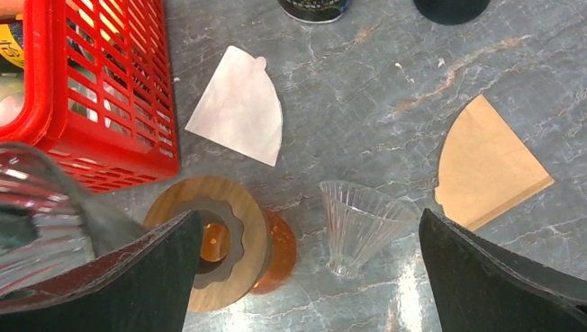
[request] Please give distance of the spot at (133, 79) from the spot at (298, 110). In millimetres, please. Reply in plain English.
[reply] Around 173 millimeters, point to point.
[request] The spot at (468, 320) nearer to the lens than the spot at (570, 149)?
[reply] Yep
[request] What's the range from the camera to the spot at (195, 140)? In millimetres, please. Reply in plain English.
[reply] Approximately 464 millimeters.
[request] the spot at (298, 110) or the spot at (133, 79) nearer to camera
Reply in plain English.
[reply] The spot at (133, 79) is nearer the lens.
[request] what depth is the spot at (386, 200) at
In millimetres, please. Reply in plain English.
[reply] Depth: 406 millimeters.
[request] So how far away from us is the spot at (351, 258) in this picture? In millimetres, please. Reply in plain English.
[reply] 399 millimeters or so.
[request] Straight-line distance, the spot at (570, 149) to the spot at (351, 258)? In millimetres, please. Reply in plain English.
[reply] 253 millimeters
